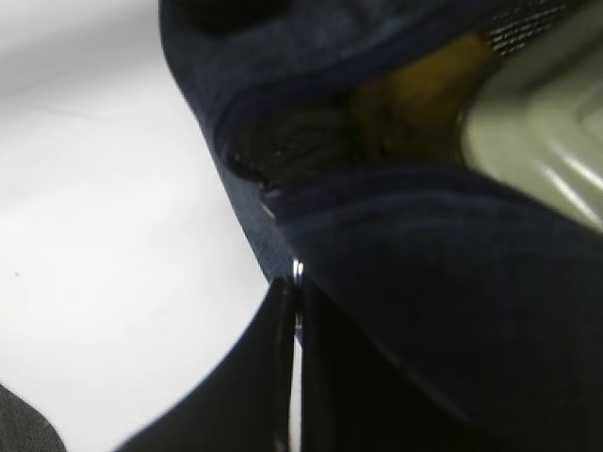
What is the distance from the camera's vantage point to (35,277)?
218mm

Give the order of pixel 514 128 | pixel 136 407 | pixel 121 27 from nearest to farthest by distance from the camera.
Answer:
pixel 514 128 < pixel 136 407 < pixel 121 27

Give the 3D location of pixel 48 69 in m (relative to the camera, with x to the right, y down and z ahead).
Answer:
(-0.153, -0.084, 0.279)

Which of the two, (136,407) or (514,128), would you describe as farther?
(136,407)

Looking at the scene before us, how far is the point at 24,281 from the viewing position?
218 mm

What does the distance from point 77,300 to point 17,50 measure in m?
0.175

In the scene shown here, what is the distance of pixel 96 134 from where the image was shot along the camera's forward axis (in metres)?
0.256

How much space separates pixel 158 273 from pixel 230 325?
43mm

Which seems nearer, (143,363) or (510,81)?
(510,81)

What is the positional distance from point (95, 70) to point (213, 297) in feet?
0.534

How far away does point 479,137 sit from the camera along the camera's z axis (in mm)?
115

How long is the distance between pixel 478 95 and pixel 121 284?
17.2 cm

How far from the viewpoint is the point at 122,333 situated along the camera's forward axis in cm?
20.4

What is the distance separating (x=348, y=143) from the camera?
200 mm

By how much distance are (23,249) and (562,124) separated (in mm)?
231

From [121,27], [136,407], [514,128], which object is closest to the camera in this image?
[514,128]

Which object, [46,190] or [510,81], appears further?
[46,190]

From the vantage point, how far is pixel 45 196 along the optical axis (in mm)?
239

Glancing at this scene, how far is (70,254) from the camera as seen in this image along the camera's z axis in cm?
22.3

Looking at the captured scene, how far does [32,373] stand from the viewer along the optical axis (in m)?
0.198

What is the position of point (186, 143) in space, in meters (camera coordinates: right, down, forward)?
(-0.063, -0.035, 0.250)

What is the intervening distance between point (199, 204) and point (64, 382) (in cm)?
9.6

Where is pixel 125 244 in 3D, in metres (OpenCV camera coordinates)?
(-0.086, 0.017, 0.224)
